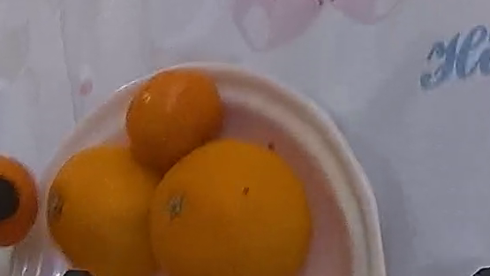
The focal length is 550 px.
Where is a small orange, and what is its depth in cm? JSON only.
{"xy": [175, 112], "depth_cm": 21.8}
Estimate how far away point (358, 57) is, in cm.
22.6
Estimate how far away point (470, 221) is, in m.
0.182
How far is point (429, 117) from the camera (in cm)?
20.1
